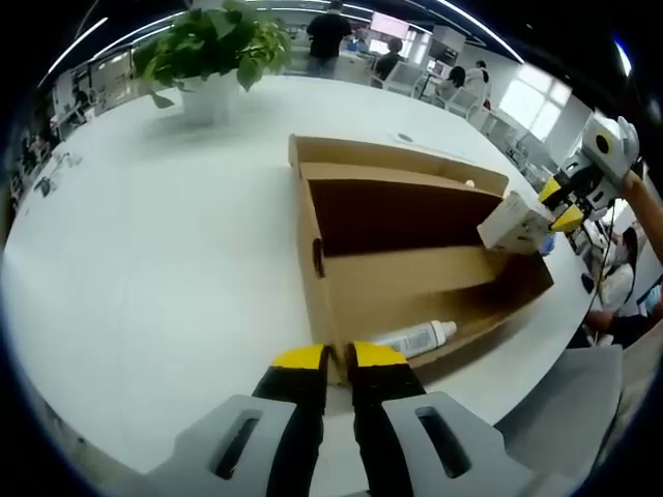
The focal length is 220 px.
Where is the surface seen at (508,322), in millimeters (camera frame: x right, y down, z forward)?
(248, 111, 237)

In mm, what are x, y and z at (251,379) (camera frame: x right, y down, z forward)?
(-76, 114, 152)

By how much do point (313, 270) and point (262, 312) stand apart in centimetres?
7.8

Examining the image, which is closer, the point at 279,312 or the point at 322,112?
the point at 279,312

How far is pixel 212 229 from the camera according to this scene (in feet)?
0.749

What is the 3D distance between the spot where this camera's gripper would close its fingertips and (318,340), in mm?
43

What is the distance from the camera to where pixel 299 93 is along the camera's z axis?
56.9 centimetres

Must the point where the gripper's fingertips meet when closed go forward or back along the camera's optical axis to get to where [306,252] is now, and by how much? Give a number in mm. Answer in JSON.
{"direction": "forward", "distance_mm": 56}

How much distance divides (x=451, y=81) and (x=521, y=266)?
3.366 m

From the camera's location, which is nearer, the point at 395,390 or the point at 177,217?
the point at 395,390

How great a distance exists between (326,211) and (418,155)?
0.248 metres

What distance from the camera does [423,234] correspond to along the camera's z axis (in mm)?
273

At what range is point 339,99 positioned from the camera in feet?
1.932

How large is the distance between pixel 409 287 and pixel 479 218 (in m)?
0.160

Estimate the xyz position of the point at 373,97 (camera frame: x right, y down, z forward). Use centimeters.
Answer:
(13.0, -57.2, 69.2)

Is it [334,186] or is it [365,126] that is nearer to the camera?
[334,186]

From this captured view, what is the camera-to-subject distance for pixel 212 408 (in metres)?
0.126

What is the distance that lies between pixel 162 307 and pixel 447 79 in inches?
146.60

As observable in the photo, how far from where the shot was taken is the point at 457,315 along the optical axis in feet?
0.739

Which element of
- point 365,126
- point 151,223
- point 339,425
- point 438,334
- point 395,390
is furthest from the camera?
point 365,126

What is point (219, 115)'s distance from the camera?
0.369 m

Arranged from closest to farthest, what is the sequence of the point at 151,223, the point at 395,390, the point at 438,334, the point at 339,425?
1. the point at 395,390
2. the point at 339,425
3. the point at 438,334
4. the point at 151,223

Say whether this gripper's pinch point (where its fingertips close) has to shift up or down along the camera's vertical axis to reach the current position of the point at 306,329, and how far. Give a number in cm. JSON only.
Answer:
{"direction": "down", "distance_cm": 2.5}

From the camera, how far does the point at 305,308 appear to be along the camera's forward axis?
0.201m

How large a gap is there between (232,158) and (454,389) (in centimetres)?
44.6

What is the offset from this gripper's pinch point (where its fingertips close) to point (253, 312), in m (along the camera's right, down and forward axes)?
(-0.078, 0.010, 0.063)

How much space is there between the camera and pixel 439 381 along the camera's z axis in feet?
0.589
